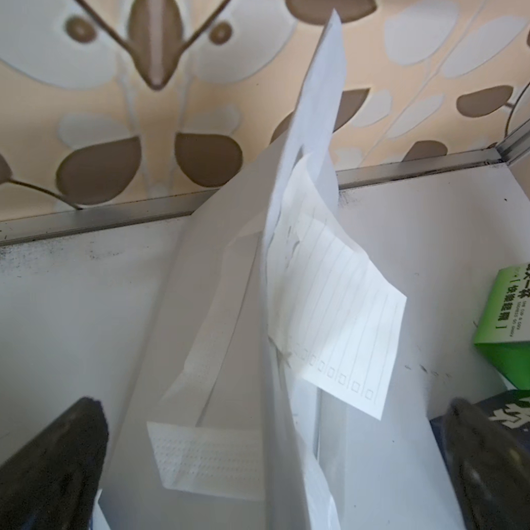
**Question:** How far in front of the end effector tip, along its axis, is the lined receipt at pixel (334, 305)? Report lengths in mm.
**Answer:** 75mm.

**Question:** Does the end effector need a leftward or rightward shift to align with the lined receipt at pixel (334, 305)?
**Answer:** Pretty sure it's right.

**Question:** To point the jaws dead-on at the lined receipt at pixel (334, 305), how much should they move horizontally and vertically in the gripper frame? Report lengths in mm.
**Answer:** Go 31mm to the right and 26mm down.

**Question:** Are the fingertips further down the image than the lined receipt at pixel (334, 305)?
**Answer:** Yes.

